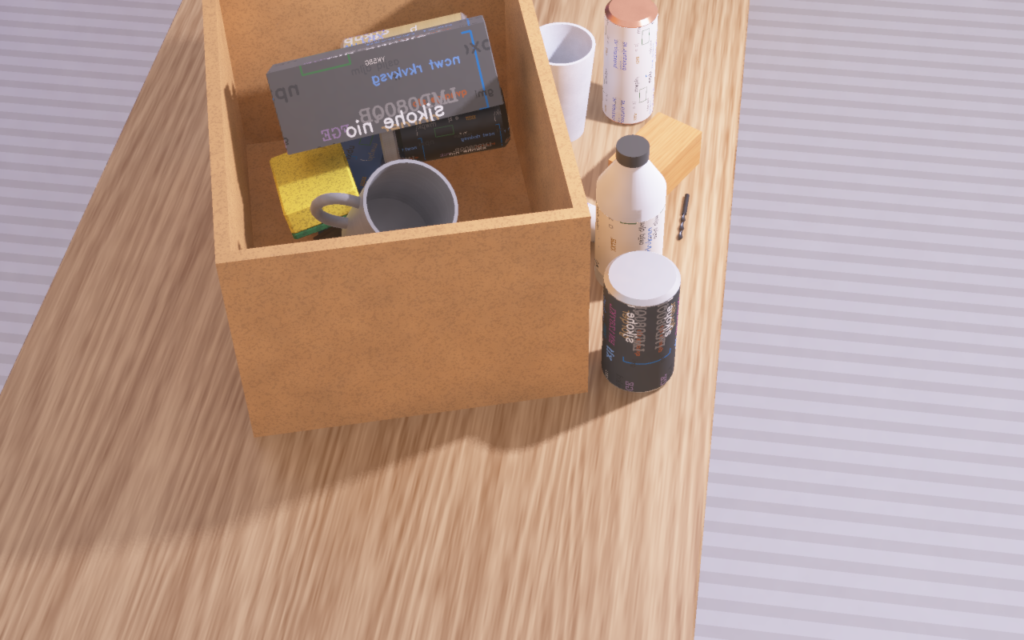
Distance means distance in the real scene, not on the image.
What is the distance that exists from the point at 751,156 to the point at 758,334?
41.2 cm

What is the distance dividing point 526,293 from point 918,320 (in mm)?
1353

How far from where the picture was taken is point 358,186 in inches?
61.94

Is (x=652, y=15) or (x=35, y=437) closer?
(x=35, y=437)

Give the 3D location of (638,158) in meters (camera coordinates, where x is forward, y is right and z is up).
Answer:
(1.464, 0.111, 0.143)

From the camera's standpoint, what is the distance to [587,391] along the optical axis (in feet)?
4.888

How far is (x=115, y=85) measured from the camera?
9.890 feet

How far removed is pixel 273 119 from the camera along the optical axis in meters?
1.703

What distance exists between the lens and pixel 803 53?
9.947 ft

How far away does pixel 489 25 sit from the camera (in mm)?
1658

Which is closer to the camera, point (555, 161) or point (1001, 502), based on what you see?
point (555, 161)

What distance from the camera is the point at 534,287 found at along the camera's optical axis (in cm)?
137.9

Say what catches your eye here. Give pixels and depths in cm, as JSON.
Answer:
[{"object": "can", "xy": [629, 60], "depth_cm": 166.6}, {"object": "bottle", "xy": [629, 205], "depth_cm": 148.6}]

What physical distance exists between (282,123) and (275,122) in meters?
0.228

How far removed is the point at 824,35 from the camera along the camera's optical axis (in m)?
3.065

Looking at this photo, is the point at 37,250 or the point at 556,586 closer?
the point at 556,586

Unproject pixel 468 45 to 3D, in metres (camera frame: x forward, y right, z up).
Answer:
(1.472, -0.039, 0.244)

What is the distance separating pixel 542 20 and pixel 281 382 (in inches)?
24.86
